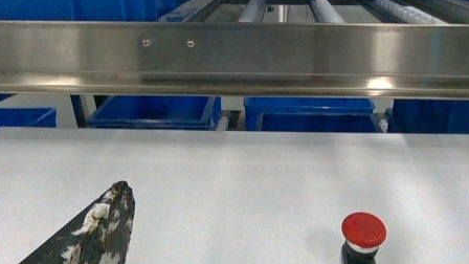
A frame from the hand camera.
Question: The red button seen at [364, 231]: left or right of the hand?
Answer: Should be right.

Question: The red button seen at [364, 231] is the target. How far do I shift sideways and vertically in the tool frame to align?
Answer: It's 71 millimetres right and 213 millimetres down in the gripper's frame.

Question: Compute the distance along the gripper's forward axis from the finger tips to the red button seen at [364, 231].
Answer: Roughly 178 millimetres ahead of the tips.

